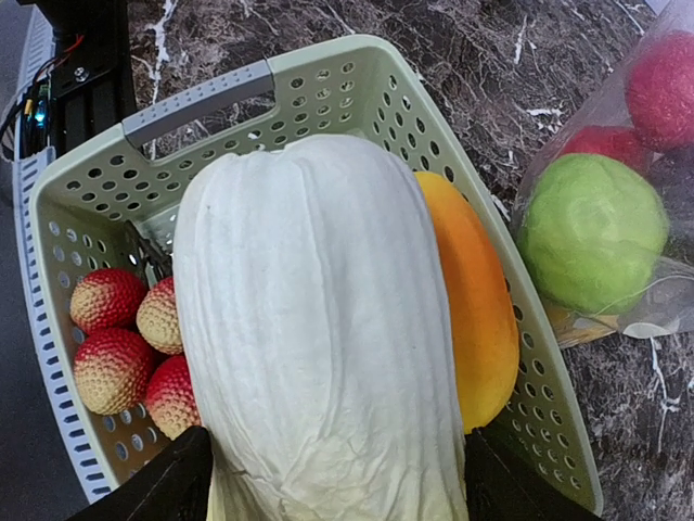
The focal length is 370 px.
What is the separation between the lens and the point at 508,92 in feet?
0.877

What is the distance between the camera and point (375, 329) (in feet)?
0.258

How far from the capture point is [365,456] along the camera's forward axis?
0.073 m

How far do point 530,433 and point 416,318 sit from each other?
15.8 cm

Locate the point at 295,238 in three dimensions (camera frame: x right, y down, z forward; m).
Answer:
(-0.009, -0.005, 0.080)

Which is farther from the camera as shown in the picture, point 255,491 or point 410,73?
point 410,73

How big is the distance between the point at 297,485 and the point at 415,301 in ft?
0.166

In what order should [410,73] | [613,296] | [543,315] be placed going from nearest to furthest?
[613,296], [543,315], [410,73]

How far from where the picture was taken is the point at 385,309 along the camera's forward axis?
8.0 cm

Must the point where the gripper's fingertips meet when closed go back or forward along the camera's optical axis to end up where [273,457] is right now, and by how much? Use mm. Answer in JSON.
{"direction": "back", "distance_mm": 18}

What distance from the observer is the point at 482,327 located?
12.7cm

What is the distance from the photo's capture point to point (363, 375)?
0.076 m

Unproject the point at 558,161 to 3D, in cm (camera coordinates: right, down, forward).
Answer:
(10.4, -4.7, 14.9)

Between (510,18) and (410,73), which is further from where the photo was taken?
(510,18)

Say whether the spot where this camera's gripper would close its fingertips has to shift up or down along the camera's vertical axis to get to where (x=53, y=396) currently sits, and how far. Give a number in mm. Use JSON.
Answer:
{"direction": "down", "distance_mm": 45}

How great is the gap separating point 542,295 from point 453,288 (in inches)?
2.35

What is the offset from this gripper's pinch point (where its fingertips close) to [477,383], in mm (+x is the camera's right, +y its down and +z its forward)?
(52, -6, 34)

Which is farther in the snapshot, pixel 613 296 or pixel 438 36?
pixel 438 36

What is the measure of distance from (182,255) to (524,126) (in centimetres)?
28.0

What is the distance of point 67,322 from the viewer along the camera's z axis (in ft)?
0.463

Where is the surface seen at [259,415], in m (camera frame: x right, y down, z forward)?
(-0.017, 0.034, 0.077)

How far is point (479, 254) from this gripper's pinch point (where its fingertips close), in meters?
0.087

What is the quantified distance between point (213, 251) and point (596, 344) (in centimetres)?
27.8

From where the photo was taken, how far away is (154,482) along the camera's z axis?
6.4 cm

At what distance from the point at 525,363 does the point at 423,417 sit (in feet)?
0.371

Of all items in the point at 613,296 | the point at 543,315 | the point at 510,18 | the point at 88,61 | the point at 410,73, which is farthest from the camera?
the point at 510,18

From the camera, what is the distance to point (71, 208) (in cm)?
17.0
